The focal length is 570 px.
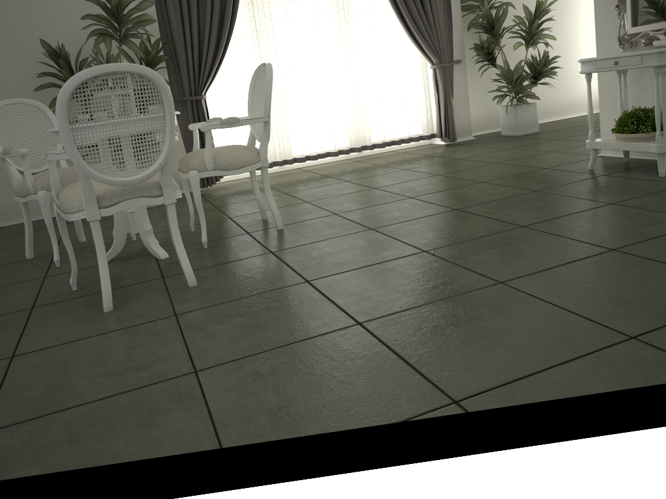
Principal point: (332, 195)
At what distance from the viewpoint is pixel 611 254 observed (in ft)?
7.91

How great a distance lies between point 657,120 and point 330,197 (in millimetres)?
2329

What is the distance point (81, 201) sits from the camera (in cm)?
255

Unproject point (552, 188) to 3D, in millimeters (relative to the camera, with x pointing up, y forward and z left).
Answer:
(48, 3798, -1452)

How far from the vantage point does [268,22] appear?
5.98 metres

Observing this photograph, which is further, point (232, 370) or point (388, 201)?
point (388, 201)

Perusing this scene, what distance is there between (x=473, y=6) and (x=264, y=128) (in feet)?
14.4

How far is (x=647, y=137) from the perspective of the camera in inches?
151

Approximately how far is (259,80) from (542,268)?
2.25 meters

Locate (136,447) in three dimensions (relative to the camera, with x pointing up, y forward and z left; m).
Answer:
(-0.65, 1.48, 0.50)

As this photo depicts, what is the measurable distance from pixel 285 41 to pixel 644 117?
355cm

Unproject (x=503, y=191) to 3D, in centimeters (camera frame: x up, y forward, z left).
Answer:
(2, 388, -115)

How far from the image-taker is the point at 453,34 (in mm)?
6845

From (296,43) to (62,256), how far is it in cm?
337

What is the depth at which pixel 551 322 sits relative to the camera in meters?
1.86

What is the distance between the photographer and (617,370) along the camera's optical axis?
1532 mm

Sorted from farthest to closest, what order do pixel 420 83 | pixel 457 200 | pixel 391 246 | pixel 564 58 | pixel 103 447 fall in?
pixel 564 58 > pixel 420 83 > pixel 457 200 > pixel 391 246 > pixel 103 447

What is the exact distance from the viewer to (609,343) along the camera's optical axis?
5.50ft

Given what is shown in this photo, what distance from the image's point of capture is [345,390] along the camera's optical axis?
162 centimetres

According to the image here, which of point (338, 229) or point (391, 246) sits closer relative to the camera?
point (391, 246)

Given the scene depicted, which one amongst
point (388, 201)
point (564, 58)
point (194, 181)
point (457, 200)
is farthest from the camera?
point (564, 58)

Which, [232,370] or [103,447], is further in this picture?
[232,370]

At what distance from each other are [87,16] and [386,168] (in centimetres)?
295
